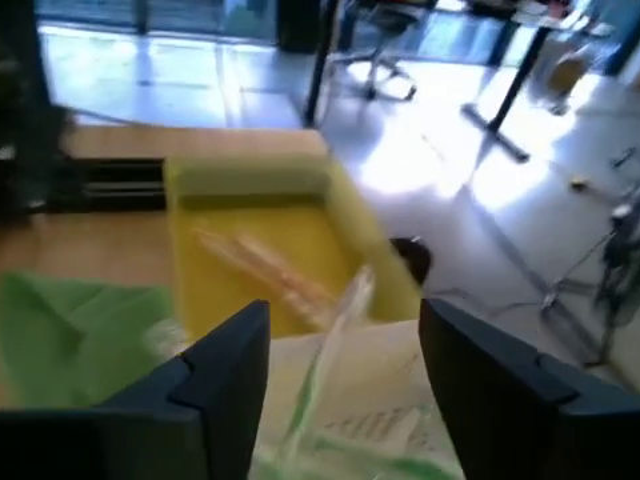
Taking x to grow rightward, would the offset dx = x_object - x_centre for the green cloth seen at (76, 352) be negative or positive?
negative

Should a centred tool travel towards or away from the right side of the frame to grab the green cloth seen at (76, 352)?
away from

